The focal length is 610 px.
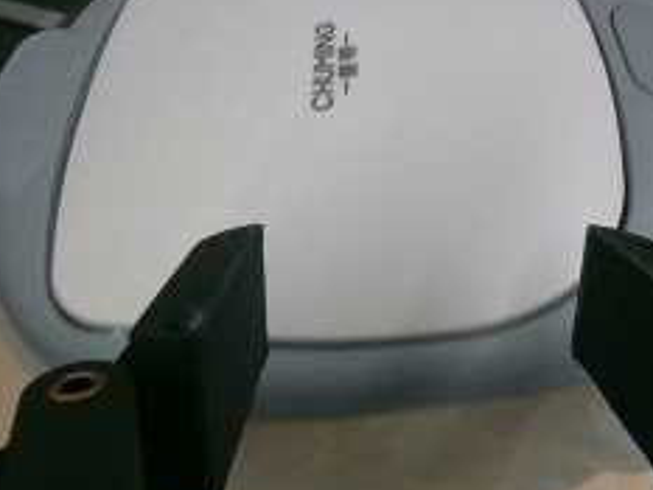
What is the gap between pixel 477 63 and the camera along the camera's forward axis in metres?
0.170

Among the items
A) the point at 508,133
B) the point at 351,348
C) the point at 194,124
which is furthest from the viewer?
the point at 194,124

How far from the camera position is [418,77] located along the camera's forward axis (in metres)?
0.170

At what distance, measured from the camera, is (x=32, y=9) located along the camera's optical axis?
1831 millimetres

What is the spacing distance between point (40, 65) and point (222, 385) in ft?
0.530

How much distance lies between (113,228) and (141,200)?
0.010 metres

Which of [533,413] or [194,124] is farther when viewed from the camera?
[194,124]

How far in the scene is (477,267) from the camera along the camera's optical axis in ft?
0.447

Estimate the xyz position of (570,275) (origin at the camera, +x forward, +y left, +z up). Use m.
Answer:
(0.132, -0.054, -0.007)

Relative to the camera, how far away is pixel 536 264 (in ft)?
0.440

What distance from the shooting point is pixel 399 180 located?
153 millimetres

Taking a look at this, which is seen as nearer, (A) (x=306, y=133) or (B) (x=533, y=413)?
(B) (x=533, y=413)

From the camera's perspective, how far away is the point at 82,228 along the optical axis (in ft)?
0.527

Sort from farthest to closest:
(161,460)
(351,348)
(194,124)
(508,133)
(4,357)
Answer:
(4,357), (194,124), (508,133), (351,348), (161,460)

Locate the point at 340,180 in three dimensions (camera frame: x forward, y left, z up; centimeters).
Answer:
(15.6, -0.4, 1.7)

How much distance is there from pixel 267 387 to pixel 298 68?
95 mm

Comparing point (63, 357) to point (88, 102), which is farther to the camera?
point (88, 102)

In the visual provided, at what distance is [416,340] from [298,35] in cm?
10.7

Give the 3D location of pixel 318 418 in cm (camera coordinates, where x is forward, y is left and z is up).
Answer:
(13.6, 0.2, -3.8)

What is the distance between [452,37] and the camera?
177 mm

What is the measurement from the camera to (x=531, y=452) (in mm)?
161

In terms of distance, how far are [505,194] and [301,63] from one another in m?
0.076
